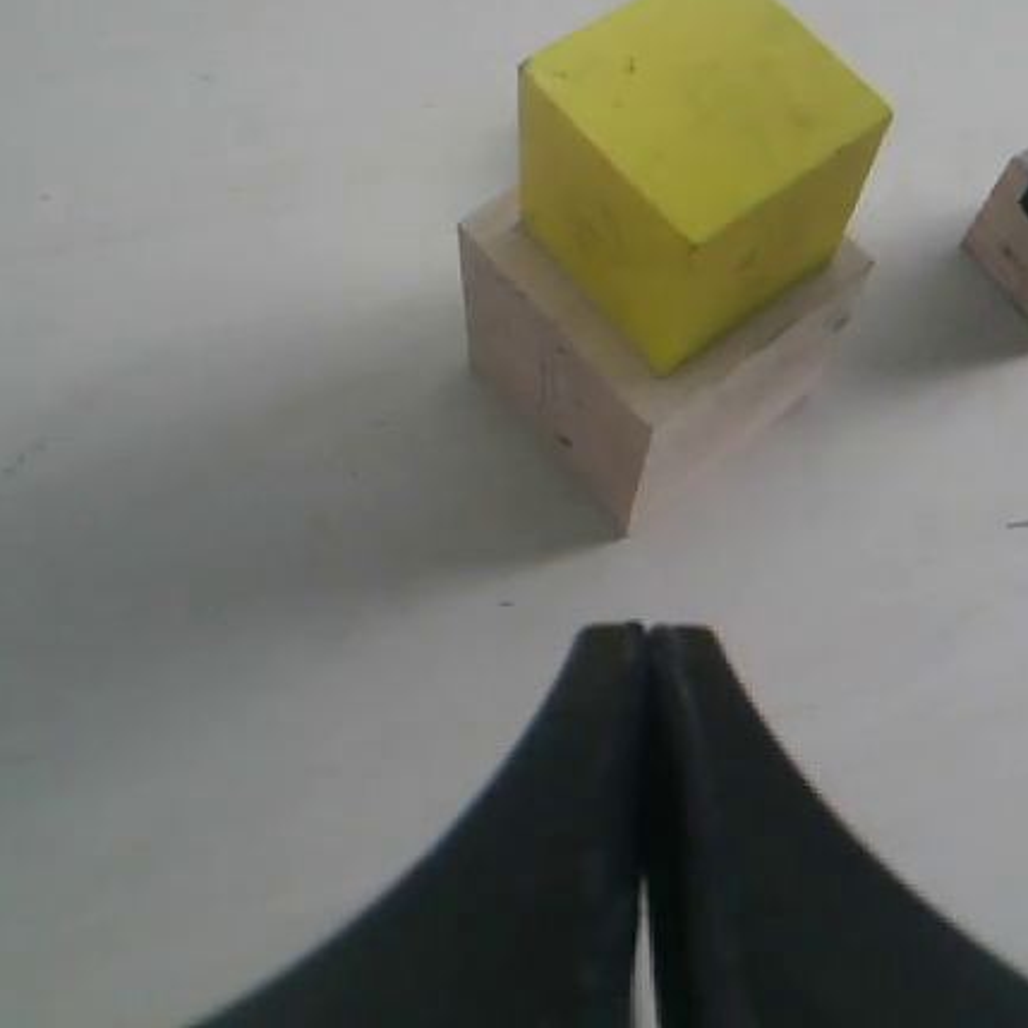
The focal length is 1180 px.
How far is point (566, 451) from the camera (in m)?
0.349
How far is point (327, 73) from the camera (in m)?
0.423
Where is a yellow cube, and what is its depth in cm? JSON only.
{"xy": [700, 142], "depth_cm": 24.8}
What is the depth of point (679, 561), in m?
0.353
